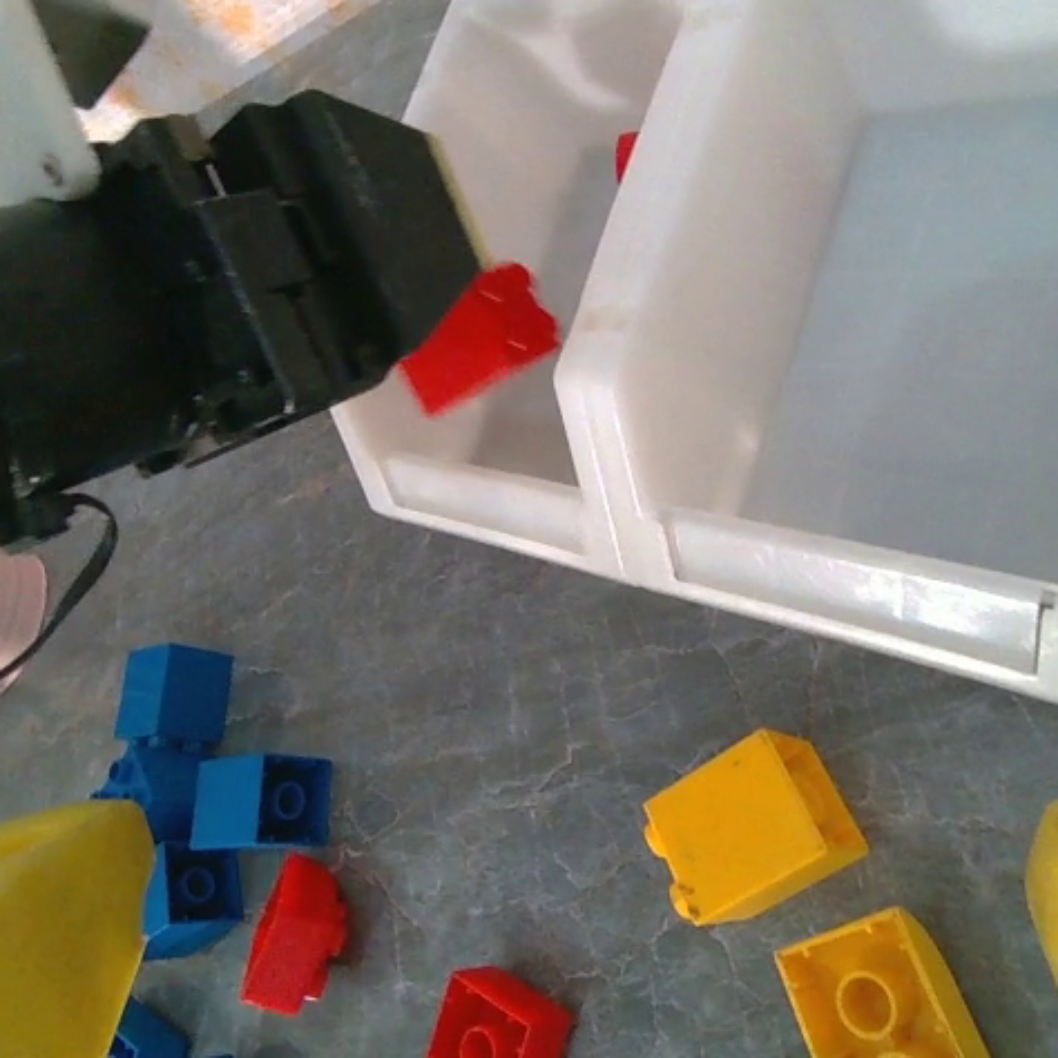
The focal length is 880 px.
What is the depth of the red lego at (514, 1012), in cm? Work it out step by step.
Actual size ≈ 3.7 cm
Edge pixels: (440, 1012), (570, 1012)
Apparent size = 570 - 440 = 130 px
Depth = focal length × actual size / apparent size = 880 × 3.7 / 130 = 25.0 cm
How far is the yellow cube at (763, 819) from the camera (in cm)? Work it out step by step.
Actual size ≈ 4.6 cm
Edge pixels: (673, 869), (831, 782)
Apparent size = √((831 - 673)² + (869 - 782)²) = 180 px
Depth = focal length × actual size / apparent size = 880 × 4.6 / 180 = 22.5 cm
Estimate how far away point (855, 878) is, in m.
0.218
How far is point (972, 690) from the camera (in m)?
0.217
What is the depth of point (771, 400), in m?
0.267
